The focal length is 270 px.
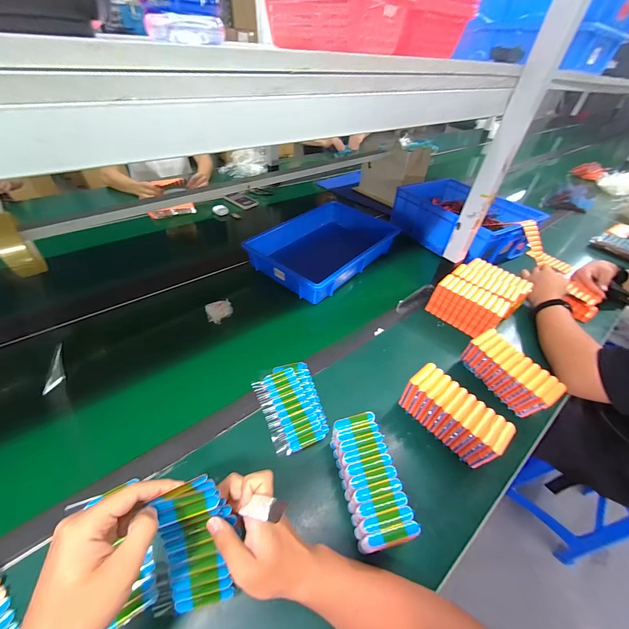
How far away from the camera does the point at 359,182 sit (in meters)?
1.301

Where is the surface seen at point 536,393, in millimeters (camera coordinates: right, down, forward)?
(389, 138, 477)

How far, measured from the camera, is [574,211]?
1.330 metres

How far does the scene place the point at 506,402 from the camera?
1.792ft

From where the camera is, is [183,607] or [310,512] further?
[310,512]

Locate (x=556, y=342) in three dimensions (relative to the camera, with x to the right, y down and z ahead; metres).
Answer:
(0.556, 0.064, 0.625)

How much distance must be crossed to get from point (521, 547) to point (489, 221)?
1.228m

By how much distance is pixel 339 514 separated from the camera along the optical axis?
0.407 m

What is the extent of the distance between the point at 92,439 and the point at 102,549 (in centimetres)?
36.2

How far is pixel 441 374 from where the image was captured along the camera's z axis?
47.6 centimetres

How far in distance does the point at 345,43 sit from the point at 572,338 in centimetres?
70.5

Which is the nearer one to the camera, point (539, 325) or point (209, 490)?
point (209, 490)

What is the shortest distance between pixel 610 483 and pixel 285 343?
2.956 ft

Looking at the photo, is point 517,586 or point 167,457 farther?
point 517,586

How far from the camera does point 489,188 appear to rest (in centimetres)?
59.1

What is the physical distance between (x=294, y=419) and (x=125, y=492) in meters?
0.271

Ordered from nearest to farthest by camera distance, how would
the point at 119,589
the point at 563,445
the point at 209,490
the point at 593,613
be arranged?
the point at 119,589 < the point at 209,490 < the point at 563,445 < the point at 593,613

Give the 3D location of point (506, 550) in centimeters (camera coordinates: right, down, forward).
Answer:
(74.3, 91.4, 105.4)

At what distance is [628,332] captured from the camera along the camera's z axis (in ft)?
3.871

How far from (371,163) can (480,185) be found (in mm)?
738

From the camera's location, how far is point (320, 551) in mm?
316

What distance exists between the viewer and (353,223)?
3.402 feet

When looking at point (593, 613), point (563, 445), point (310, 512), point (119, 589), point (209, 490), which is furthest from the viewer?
point (593, 613)
